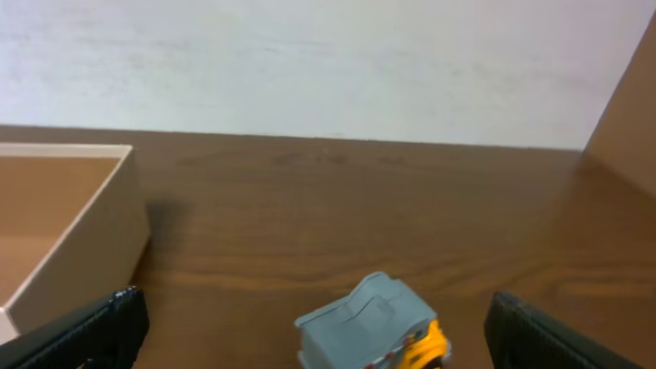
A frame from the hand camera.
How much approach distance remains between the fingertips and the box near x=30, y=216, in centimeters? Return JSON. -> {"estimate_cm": 23.0}
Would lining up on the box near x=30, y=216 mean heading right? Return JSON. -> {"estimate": false}
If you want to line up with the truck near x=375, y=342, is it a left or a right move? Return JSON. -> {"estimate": "right"}
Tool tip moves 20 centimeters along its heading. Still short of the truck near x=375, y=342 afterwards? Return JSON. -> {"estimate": false}
